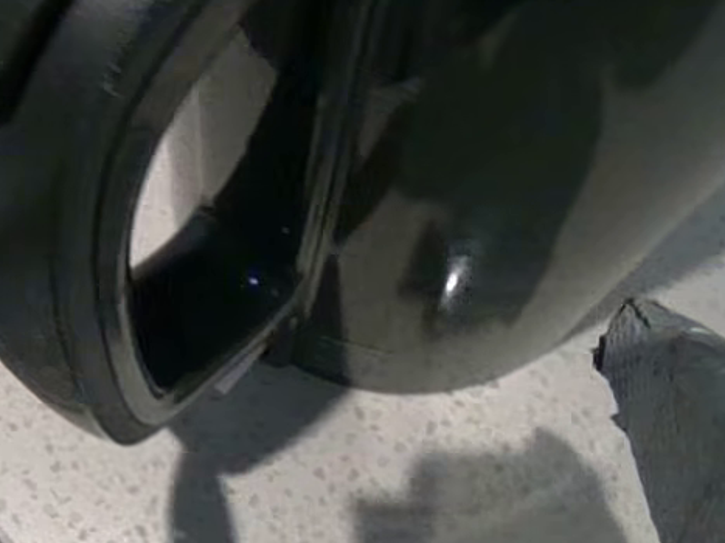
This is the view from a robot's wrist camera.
What's the depth of the spot at (261, 70) in this frame?
Approximately 0.148 m
How far is the spot at (14, 199) from where the picture was taken?
Approximately 0.093 m
How far does the camera sit from the spot at (391, 233)?
Approximately 0.188 m
Please determine how far apart the spot at (398, 185) and the spot at (391, 233) are.
Approximately 0.020 m
Can you tell if the spot at (50, 24) is closer to the camera than the spot at (398, 185)?
Yes
closer to camera: the spot at (36, 416) or the spot at (334, 238)?
The spot at (334, 238)
Using depth, how far is the spot at (261, 70) from the spot at (36, 416)?
Approximately 0.175 m
What's the length of the vector from the spot at (334, 238) to the spot at (14, 199)?
Approximately 0.107 m
